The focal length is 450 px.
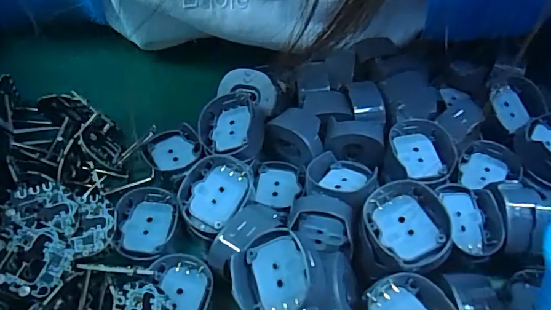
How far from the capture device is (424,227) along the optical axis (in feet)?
0.477

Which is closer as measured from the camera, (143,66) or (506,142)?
(506,142)

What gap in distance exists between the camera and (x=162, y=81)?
24.9cm

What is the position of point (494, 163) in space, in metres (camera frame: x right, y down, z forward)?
(0.094, 0.004, 0.194)

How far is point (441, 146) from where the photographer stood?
0.594ft

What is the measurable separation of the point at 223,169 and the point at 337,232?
49mm

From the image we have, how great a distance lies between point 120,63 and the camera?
9.68 inches

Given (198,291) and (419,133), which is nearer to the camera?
(198,291)

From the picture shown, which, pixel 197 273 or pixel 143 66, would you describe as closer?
pixel 197 273

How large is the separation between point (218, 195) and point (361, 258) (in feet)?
0.185

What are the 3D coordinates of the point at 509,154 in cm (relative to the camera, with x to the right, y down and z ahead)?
(9.9, 0.0, 19.0)

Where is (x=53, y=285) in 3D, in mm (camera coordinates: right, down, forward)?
(-69, 41, 141)

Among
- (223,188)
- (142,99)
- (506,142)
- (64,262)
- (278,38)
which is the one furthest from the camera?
(142,99)

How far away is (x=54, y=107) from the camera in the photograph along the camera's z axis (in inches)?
7.72

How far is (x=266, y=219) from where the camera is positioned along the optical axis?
16.0cm

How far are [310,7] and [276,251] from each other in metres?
0.120

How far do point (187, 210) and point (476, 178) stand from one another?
121 millimetres

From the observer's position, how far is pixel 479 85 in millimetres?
218

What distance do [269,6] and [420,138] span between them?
3.62 inches

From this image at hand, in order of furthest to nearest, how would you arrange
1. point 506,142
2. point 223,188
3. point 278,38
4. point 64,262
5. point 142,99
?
point 142,99, point 278,38, point 506,142, point 223,188, point 64,262

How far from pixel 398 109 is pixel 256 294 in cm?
10.4

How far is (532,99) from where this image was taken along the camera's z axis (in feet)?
0.656

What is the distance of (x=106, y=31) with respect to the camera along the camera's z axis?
0.243m
